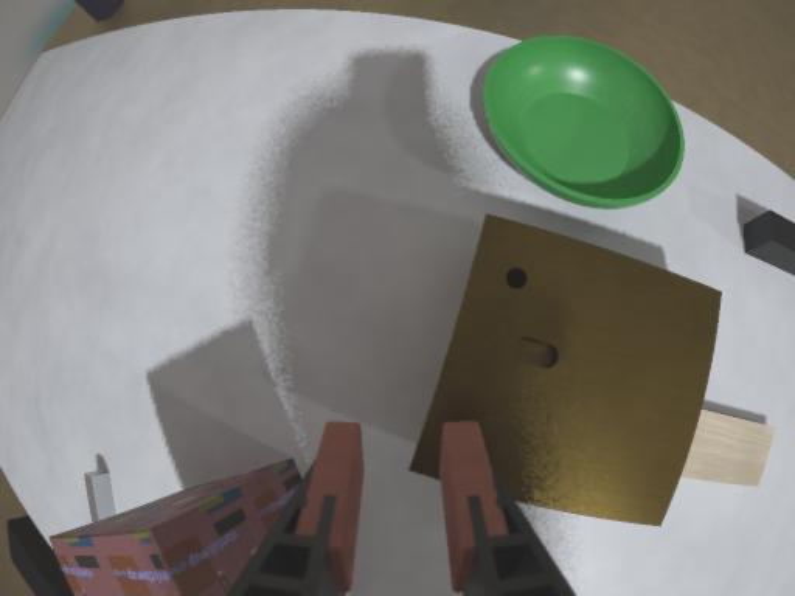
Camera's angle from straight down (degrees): 13°
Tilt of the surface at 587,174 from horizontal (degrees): 0°
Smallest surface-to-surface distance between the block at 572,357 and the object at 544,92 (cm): 2cm
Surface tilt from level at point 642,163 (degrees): 39°
